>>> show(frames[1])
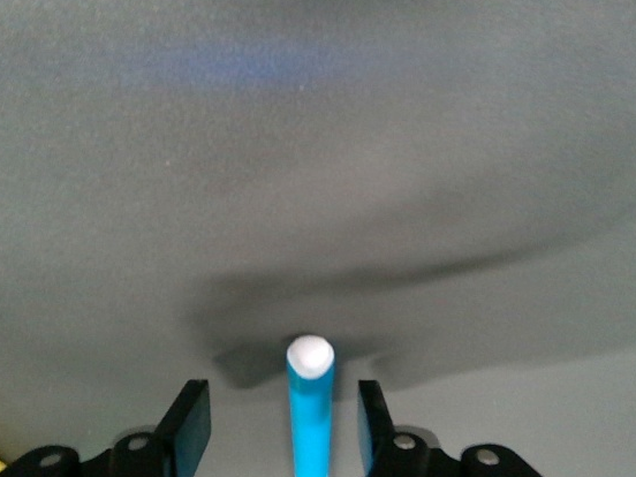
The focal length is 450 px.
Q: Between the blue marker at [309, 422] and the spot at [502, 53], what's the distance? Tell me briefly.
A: ~125 mm
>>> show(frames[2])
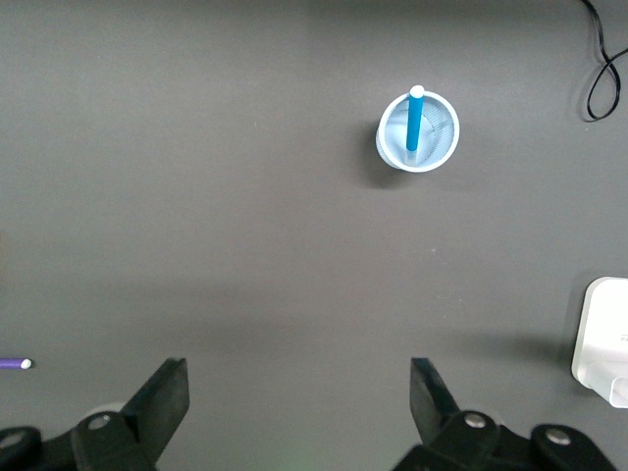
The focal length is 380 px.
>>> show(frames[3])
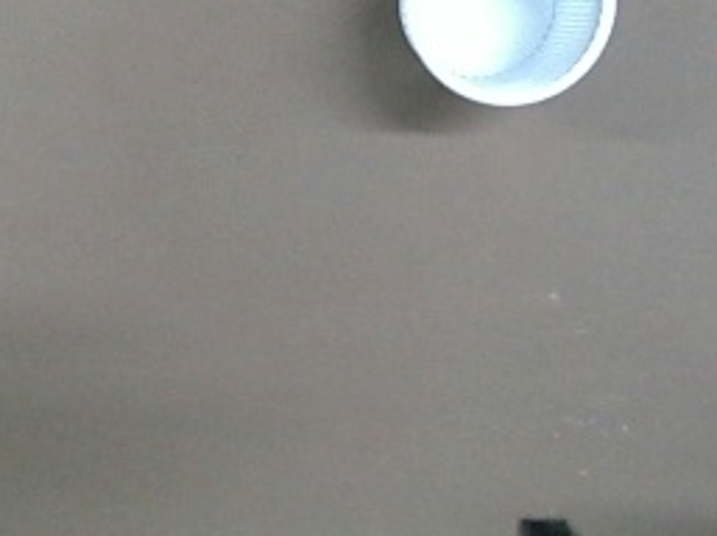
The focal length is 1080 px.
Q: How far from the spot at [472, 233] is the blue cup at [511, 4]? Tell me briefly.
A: About 123 mm.
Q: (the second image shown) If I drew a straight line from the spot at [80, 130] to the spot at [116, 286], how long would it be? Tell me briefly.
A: I'd say 235 mm.
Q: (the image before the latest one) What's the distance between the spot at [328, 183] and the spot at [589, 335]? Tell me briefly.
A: My estimate is 433 mm.
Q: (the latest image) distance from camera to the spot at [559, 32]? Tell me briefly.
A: The spot at [559, 32] sits about 525 mm away.
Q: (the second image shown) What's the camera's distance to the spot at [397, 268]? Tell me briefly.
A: About 553 mm from the camera.
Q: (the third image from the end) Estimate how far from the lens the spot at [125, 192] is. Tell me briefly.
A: Maybe 107 mm.
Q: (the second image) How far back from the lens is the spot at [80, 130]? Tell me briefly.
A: I'd estimate 543 mm.
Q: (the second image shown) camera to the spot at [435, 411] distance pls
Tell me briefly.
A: Maybe 115 mm.
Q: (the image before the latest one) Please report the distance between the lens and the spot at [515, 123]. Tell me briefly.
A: Its depth is about 512 mm.
